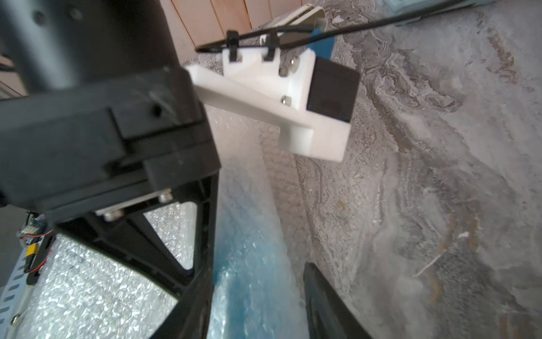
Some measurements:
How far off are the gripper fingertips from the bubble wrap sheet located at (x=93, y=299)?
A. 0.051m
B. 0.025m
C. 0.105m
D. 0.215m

D.

